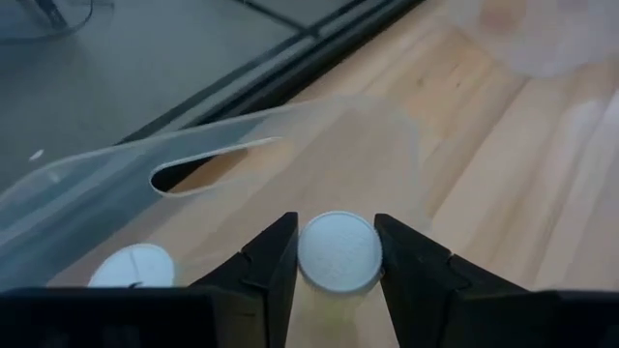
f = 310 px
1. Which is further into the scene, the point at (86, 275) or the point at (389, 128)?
The point at (389, 128)
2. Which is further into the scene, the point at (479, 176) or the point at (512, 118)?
The point at (512, 118)
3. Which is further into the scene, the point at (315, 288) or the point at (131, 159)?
The point at (131, 159)
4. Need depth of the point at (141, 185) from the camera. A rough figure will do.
186 mm
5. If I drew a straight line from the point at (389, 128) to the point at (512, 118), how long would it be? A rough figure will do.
94 mm
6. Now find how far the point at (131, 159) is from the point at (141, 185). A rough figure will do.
16 mm
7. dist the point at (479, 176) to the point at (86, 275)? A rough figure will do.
232 mm
